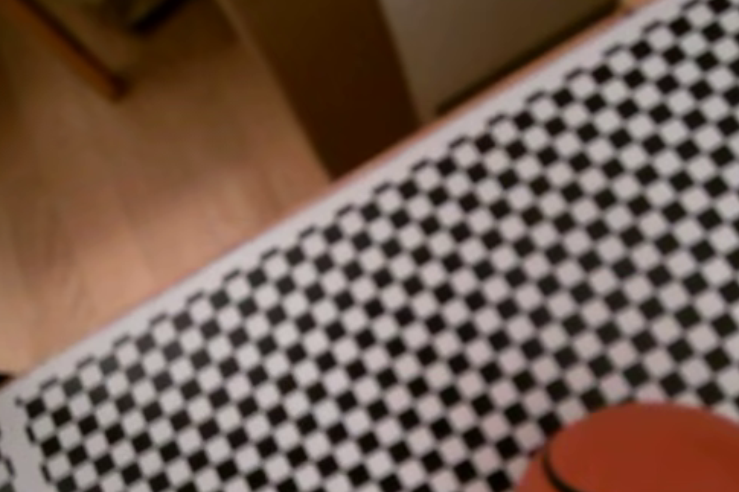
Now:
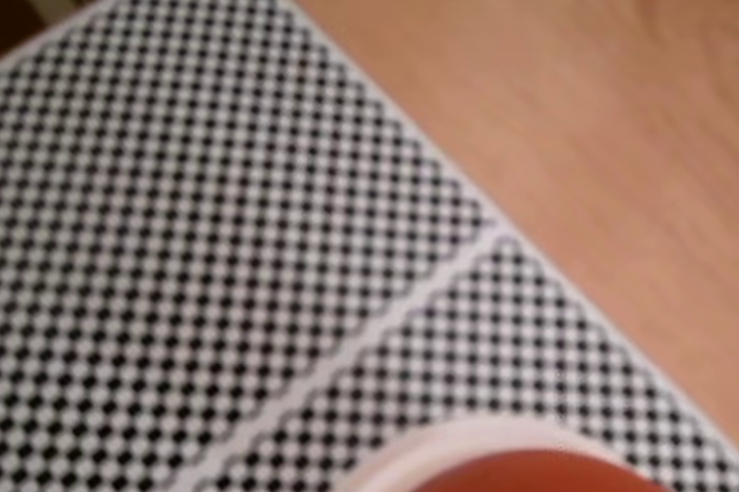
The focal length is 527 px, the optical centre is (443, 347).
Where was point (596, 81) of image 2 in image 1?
out of view
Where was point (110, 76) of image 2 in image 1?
[621, 258]
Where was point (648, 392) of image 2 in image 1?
out of view
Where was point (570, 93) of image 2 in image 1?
out of view
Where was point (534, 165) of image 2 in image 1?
out of view
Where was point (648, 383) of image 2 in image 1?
out of view
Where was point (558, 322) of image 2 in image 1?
out of view
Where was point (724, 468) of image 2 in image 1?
out of view
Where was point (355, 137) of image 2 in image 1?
out of view
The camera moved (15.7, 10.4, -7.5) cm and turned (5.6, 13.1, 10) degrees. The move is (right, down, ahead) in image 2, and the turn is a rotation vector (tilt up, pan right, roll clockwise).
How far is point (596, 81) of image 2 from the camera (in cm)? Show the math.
In image 1: out of view, so can't triangulate
Estimated depth: about 25.5 cm
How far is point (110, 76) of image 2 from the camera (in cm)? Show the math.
In image 1: (621, 258)
Lens distortion: small
Corrected for the turn = (621, 258) rotated by (-5.6, -13.1, -10) degrees = (481, 295)
Shift in x = 481 - 110 = 371 px
Pixels from centre = 481 - 443 = 38 px
Depth = (focal length * move right - pixels from centre * move ahead) / shift = (527 * 15.7 - 38 * (-7.5)) / 371 = (8273.9 - (-285)) / 371 = 8558.9 / 371 = 23.1 cm
